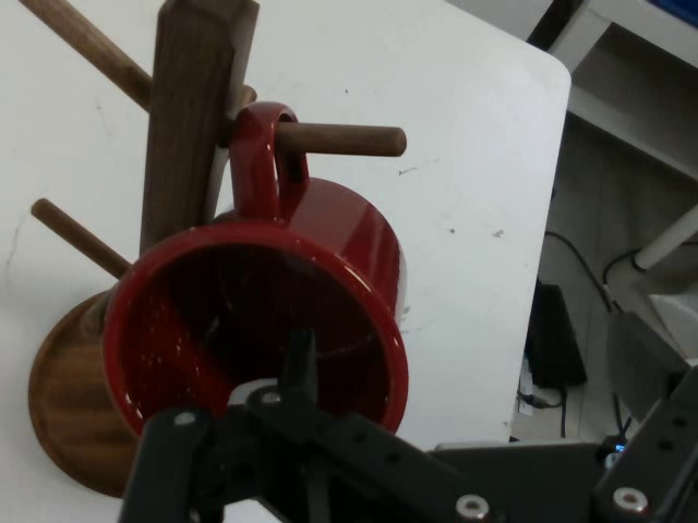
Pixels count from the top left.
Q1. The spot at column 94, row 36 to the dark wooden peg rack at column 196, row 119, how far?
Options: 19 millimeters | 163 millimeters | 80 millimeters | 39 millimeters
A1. 39 millimeters

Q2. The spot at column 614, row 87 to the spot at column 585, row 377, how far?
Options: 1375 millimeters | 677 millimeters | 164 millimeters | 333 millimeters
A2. 677 millimeters

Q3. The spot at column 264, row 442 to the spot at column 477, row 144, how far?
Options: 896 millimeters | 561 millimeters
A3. 561 millimeters

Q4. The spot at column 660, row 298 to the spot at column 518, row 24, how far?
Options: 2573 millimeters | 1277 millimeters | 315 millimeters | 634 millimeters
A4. 634 millimeters

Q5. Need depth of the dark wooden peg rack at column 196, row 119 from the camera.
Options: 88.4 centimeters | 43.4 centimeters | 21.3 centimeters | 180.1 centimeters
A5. 21.3 centimeters

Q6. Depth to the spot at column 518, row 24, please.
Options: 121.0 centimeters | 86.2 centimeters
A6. 121.0 centimeters

